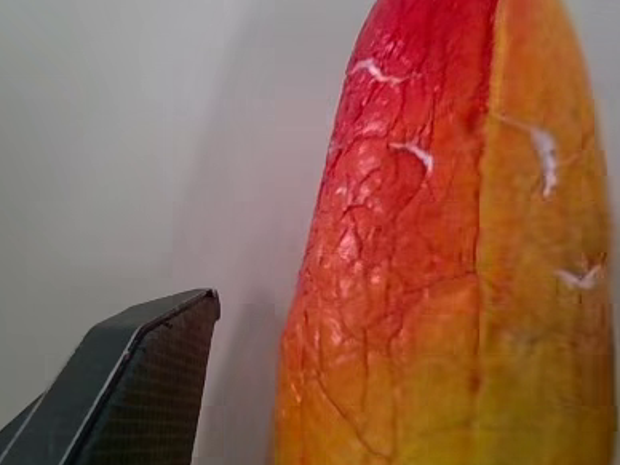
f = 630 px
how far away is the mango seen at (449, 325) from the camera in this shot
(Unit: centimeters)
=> The camera is 6.7 centimeters from the mango seen at (449, 325).
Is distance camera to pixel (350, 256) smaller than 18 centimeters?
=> Yes
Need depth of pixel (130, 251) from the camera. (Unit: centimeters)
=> Around 12.7 centimeters.
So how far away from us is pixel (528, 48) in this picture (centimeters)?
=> 8.1 centimeters.
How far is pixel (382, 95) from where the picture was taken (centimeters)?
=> 8.6 centimeters, roughly.
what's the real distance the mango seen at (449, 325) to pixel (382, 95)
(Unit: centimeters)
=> I get 3.5 centimeters.
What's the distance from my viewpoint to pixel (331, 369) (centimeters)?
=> Close to 7.0 centimeters.
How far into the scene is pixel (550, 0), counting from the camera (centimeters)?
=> Estimated at 8.8 centimeters.
